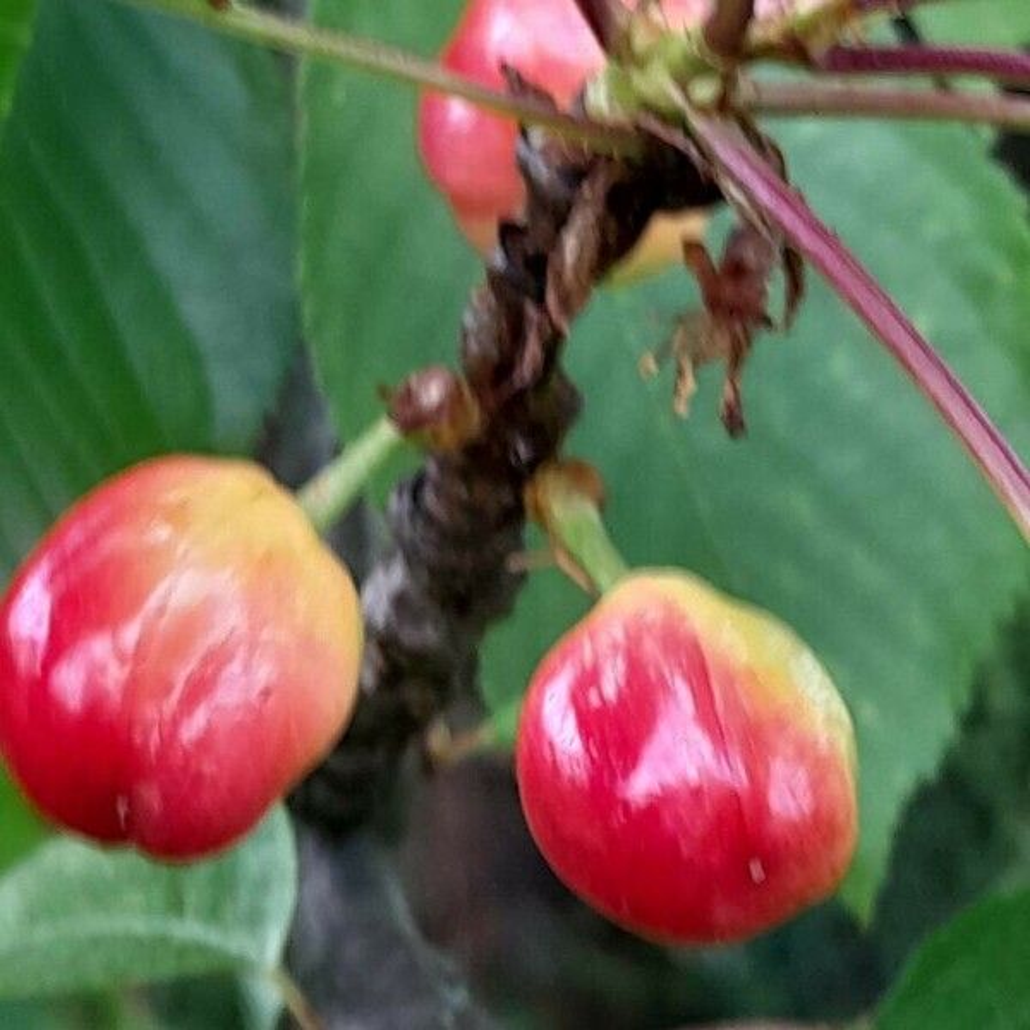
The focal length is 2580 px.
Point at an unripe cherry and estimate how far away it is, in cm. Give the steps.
Location: (689, 763)
Endpoints: (603, 598), (771, 924)
Apparent size = sqrt((771 - 603)^2 + (924 - 598)^2) = 367 px
Actual size ≈ 1.9 cm
Distance from the camera = focal length * actual size / apparent size = 2580 * 1.9 / 367 = 13.4 cm
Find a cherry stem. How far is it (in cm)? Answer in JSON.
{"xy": [577, 526], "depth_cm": 15.3}
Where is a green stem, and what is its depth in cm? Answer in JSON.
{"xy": [347, 474], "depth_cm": 14.7}
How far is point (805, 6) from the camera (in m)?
0.14
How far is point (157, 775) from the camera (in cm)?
13.0
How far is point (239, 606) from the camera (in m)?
0.14
